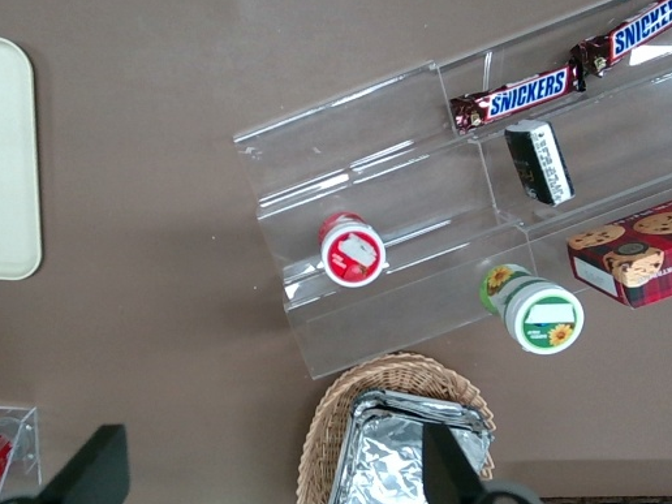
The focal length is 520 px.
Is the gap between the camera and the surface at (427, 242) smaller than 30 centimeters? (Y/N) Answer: N
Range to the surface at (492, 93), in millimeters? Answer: 499
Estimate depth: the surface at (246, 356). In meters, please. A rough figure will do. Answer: 0.62
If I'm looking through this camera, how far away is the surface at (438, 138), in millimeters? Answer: 571
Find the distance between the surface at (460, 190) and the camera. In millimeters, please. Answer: 591
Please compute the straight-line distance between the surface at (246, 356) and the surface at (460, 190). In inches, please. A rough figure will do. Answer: 13
